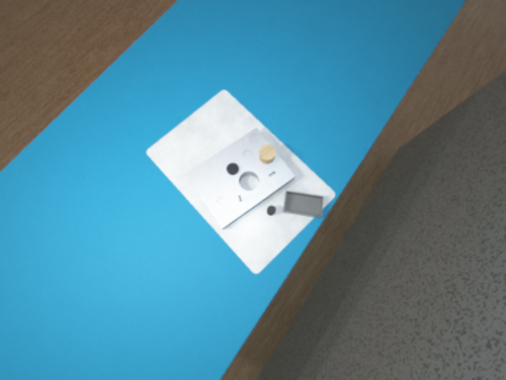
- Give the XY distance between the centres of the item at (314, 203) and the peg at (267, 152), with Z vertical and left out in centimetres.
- About 14.7 centimeters.
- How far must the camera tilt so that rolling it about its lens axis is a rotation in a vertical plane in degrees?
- About 75°.
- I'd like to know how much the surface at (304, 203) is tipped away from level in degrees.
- About 0°.
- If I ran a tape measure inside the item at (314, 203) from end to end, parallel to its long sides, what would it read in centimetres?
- About 8.9 centimeters.
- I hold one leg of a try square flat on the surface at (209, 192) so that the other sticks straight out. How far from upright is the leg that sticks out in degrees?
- About 0°.
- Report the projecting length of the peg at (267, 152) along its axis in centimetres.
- About 2.7 centimeters.
